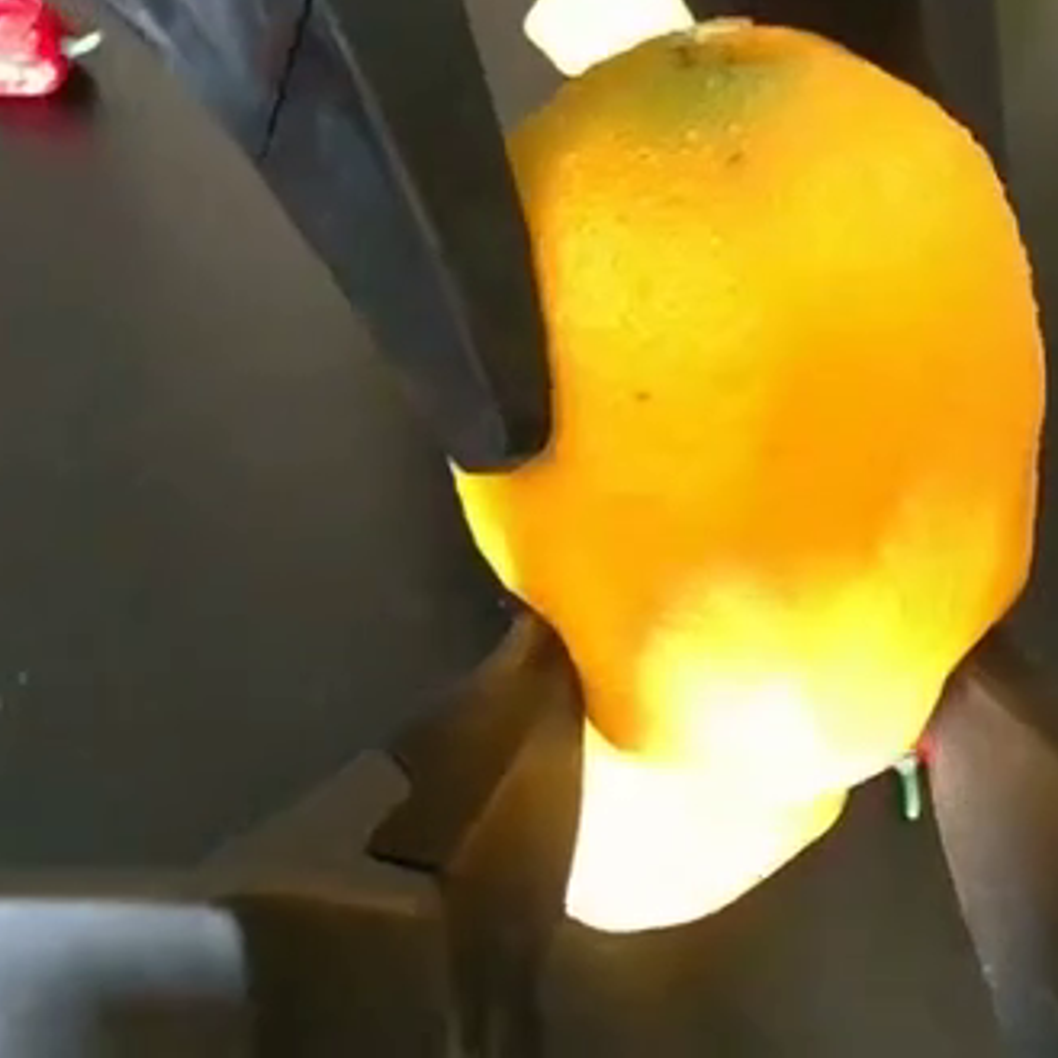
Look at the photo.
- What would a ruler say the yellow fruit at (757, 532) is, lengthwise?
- Roughly 2.7 inches.
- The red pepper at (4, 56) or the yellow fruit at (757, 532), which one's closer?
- The yellow fruit.
